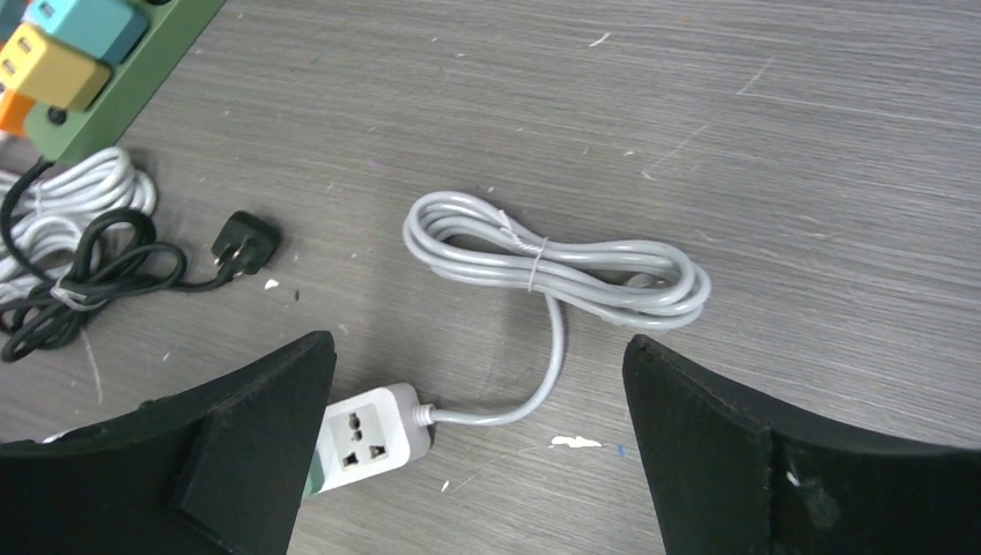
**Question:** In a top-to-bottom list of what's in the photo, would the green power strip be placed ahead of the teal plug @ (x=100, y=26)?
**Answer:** No

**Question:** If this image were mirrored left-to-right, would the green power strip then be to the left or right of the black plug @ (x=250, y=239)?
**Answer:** Right

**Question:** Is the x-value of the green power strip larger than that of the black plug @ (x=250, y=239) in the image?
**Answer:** No

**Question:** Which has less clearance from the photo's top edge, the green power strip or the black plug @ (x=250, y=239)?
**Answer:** The green power strip

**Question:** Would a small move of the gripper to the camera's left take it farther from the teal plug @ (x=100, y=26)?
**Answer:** No

